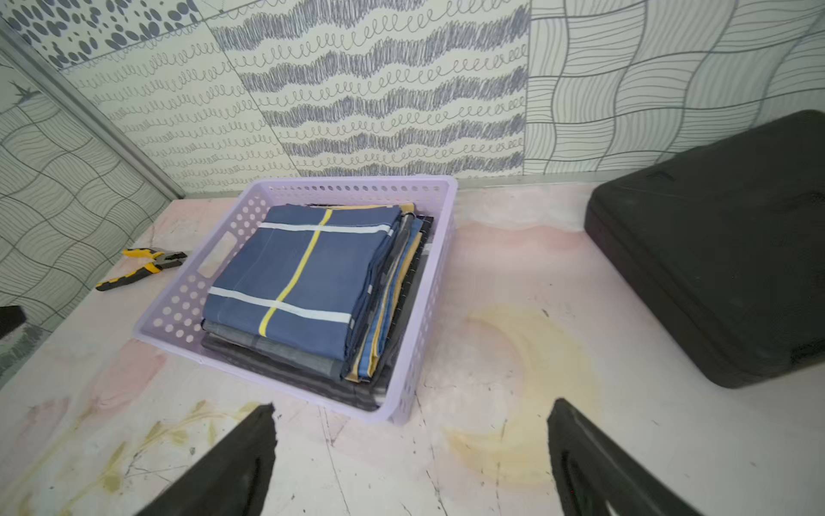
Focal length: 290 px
The black hard case at pixel column 713, row 245 lies ahead of the gripper tips, along the gripper axis, by 0.167 meters.
In the left-right direction, the pillowcase at pixel column 304, row 276 is displaced from the claw by 0.127 meters to the left.
Looking through the camera, the pillowcase at pixel column 304, row 276 is about 0.346 meters away.
To be in line with the black hard case at pixel column 713, row 245, the fingertips should slide 0.264 meters to the right.
The gripper's remaining advance to be level with the basket at pixel column 422, row 313 is 0.141 meters.
